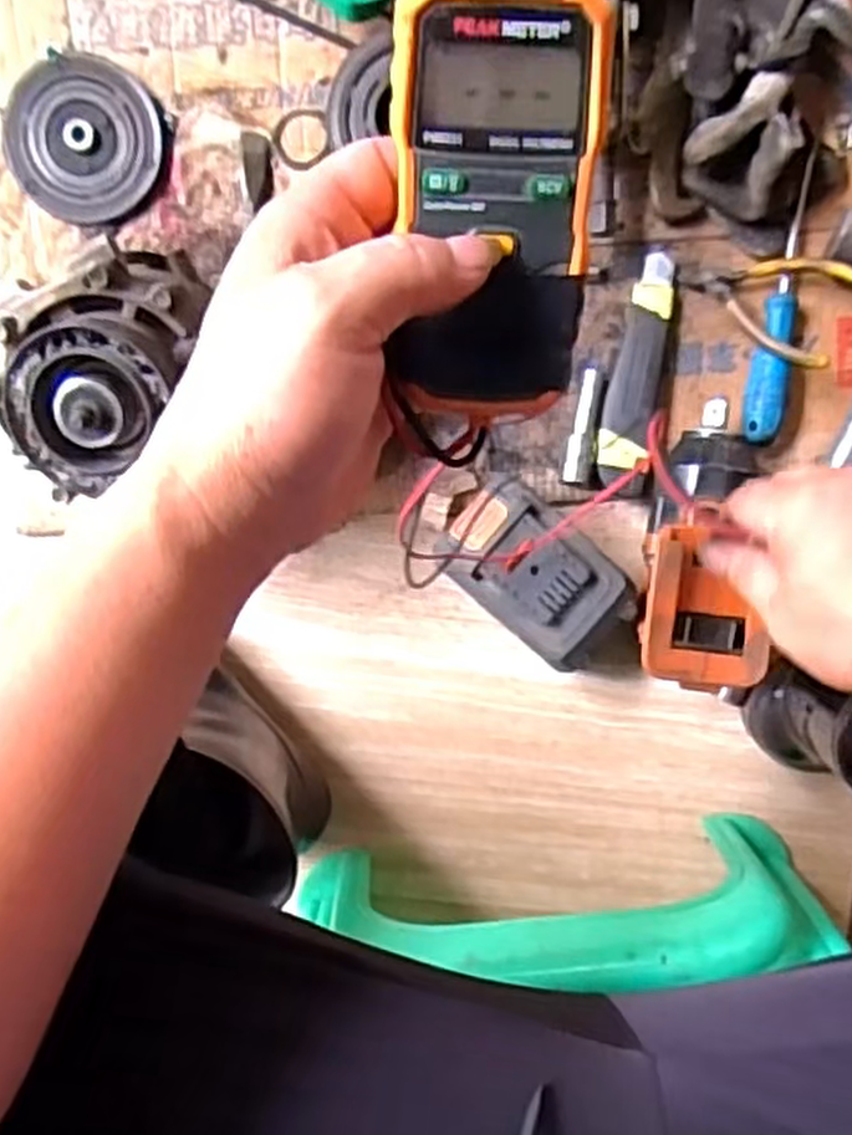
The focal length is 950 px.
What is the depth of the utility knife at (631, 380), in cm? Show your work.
Edge pixels: (655, 249), (612, 480)
Physical size across the view ~ 16.1 cm
Size in the image = sqrt((655 - 612)**2 + (480 - 249)**2) = 235 px
Depth = focal length * physical size / size in the image = 950 * 16.1 / 235 = 65.1 cm
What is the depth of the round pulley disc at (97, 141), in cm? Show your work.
Edge pixels: (86, 52), (86, 229)
Physical size across the view ~ 12.1 cm
Size in the image = 229 - 52 = 177 px
Depth = focal length * physical size / size in the image = 950 * 12.1 / 177 = 64.9 cm
